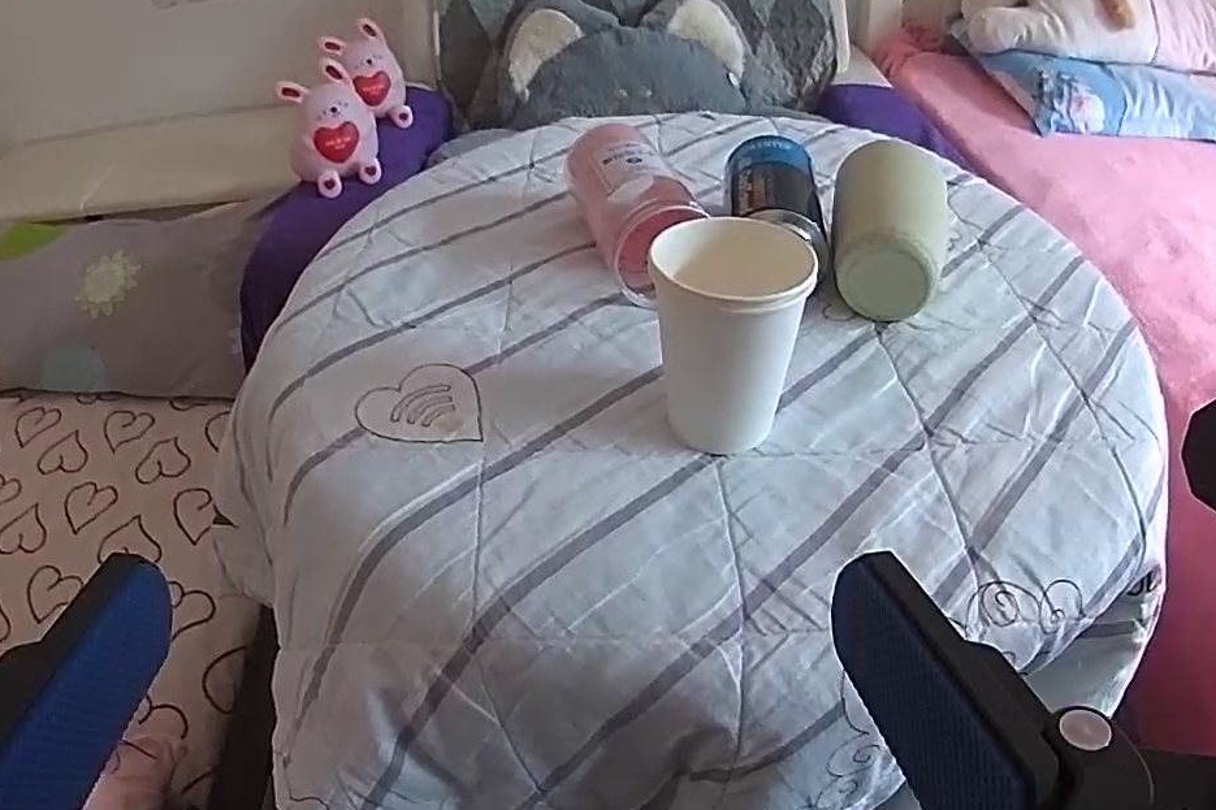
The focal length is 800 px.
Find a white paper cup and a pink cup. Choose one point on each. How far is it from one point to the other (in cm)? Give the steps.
White paper cup: at (734, 286), depth ≈ 32.1 cm
Pink cup: at (626, 191), depth ≈ 46.3 cm
Difference in the image plane ≈ 6.7 cm
Depth difference = 46.3 − 32.1 = 14.2 cm
Total distance = √(difference in the image plane² + depth difference²) = √(6.7² + 14.2²) = 15.7 cm
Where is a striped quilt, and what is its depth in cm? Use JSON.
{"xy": [553, 632], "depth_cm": 29.8}
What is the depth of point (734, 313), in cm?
30.9
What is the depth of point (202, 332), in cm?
109.0
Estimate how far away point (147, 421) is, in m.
1.078
